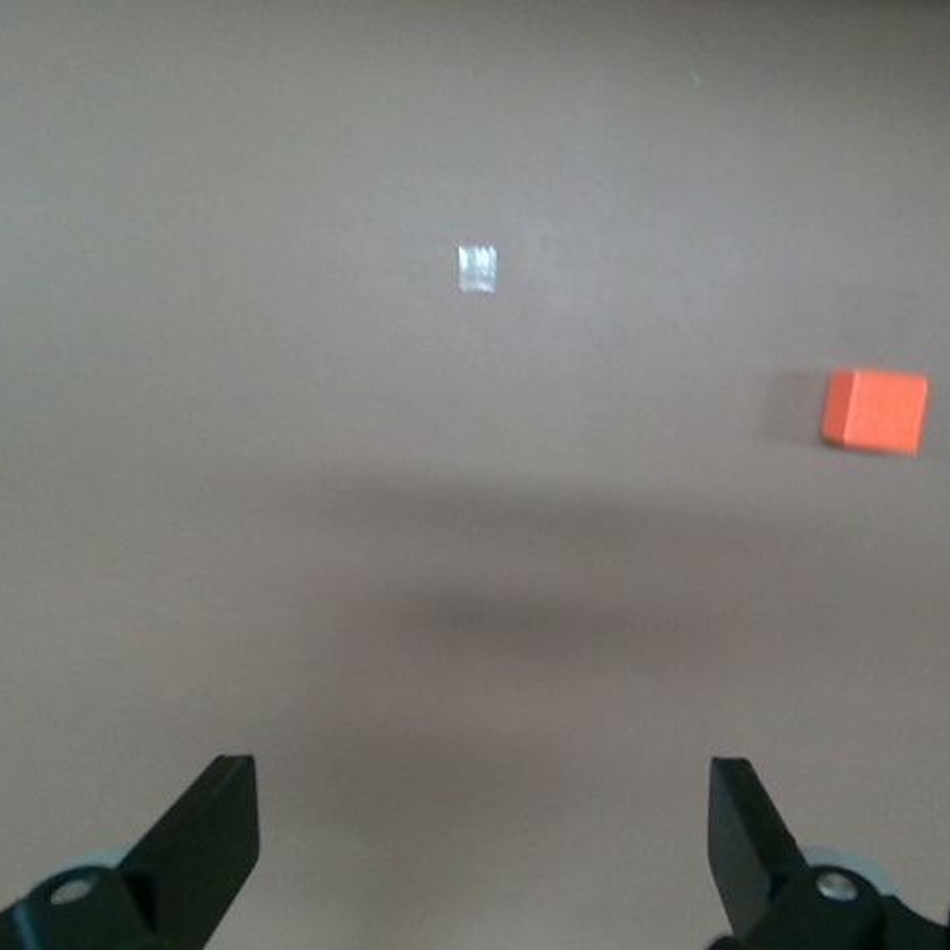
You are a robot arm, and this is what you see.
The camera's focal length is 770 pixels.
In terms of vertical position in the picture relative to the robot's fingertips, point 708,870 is further down.
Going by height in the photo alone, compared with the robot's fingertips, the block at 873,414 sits higher.
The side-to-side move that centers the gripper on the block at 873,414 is 23.5 cm right.
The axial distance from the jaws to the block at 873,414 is 35.2 cm.
